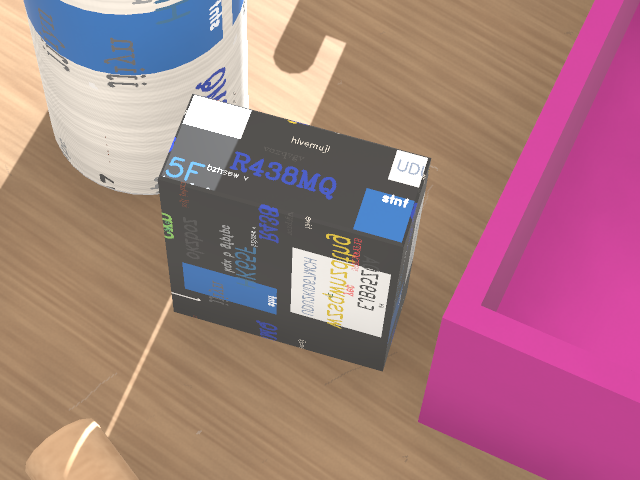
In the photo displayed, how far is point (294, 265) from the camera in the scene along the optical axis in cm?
43.6

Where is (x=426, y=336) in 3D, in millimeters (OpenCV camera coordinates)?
(34, 31, 488)

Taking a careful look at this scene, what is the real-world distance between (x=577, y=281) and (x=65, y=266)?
0.164m

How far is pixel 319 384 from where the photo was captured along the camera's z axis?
480 mm

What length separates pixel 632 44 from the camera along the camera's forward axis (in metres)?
0.541

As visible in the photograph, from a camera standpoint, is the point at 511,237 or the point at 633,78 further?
the point at 633,78

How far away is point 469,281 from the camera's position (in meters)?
0.414

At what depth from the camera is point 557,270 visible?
498 millimetres

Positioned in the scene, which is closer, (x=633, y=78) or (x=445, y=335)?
(x=445, y=335)

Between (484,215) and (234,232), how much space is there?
112 millimetres

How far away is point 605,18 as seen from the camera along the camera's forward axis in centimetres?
45.7

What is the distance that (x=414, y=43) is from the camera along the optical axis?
542mm

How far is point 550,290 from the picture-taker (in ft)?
1.621

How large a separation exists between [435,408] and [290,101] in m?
0.127

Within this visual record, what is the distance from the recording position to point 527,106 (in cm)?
53.1

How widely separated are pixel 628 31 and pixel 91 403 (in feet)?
0.748

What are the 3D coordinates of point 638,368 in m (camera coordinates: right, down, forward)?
(0.099, 0.040, 0.482)

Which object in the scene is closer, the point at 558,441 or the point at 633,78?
the point at 558,441

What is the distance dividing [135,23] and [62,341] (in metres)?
0.114

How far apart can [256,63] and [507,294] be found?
0.121 metres

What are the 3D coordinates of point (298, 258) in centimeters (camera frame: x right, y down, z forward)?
(-0.6, 0.5, 43.2)
